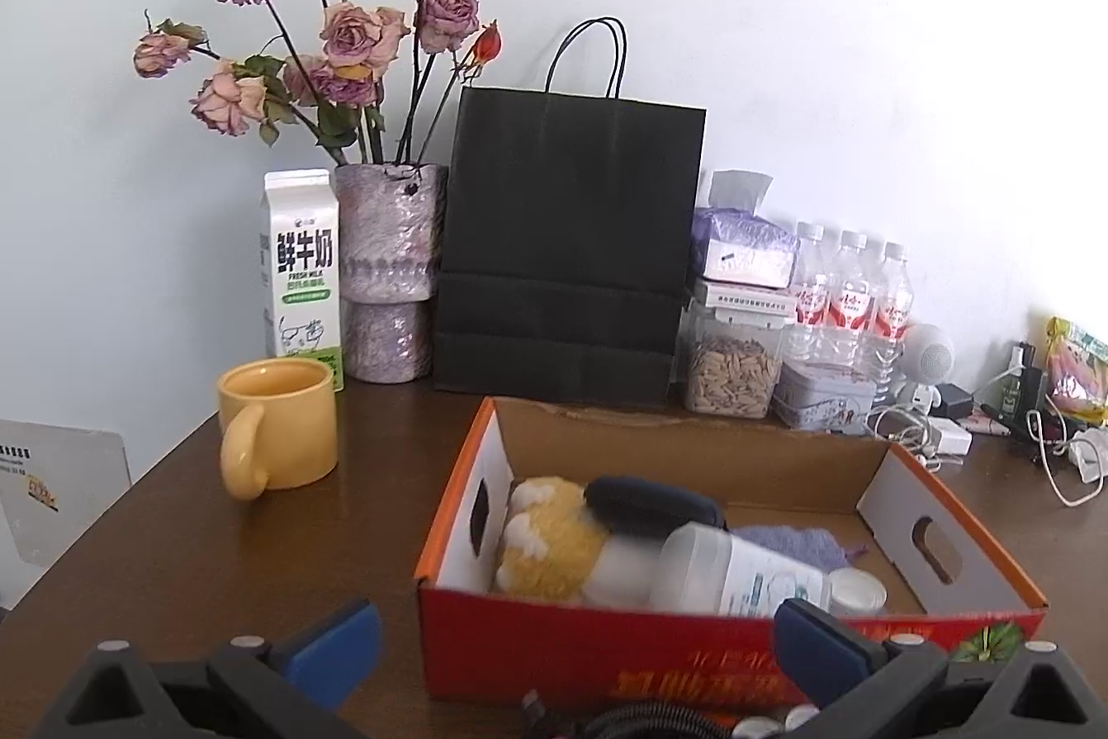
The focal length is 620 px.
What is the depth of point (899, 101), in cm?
62.7
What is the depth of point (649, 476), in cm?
47.5
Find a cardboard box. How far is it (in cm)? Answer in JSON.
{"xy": [954, 588], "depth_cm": 34.3}
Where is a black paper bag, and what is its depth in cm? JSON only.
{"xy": [570, 193], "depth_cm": 58.7}
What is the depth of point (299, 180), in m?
0.536
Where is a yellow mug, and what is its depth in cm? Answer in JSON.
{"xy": [276, 405], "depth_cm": 40.5}
